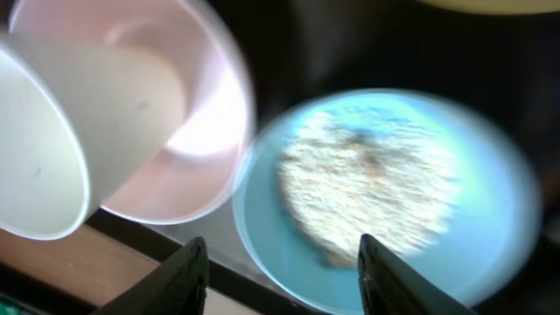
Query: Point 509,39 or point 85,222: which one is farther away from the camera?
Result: Point 85,222
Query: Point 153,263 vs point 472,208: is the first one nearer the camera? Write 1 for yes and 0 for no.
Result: 0
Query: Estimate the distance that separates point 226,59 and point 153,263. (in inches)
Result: 7.2 inches
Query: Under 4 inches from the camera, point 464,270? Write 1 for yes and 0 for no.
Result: 0
